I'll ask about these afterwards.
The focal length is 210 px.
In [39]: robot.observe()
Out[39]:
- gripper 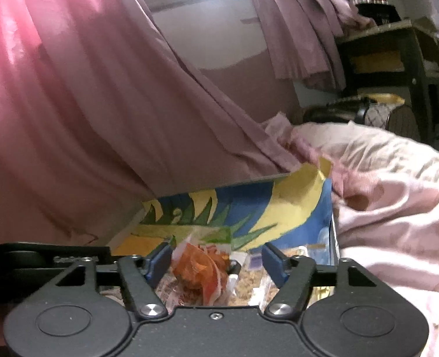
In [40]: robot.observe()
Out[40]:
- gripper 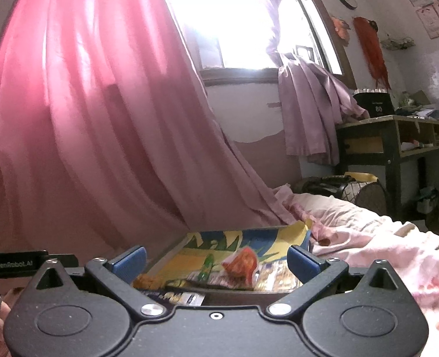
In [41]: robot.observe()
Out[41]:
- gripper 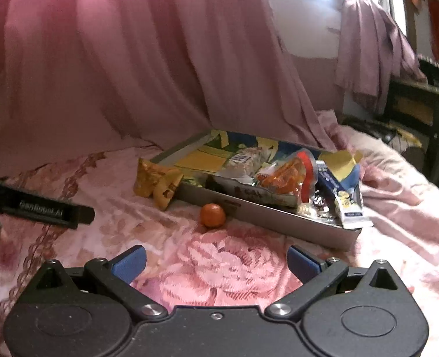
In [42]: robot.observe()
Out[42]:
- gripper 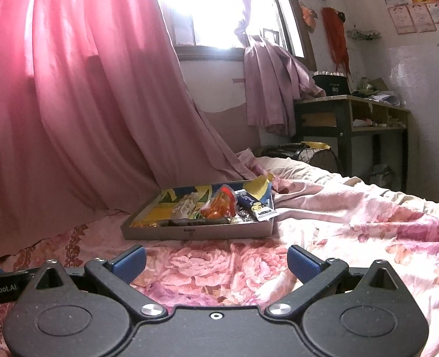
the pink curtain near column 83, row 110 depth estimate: 61 cm
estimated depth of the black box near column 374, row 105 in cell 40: 75 cm
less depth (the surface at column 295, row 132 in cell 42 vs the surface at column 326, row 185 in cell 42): the surface at column 326, row 185 in cell 42
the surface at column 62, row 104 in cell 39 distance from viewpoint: 43 cm
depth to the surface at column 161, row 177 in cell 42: 79 cm
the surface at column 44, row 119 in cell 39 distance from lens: 40 cm
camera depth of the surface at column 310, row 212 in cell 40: 55 cm
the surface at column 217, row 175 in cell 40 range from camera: 74 cm
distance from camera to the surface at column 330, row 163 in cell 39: 26 cm
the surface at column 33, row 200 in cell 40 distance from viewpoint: 53 cm
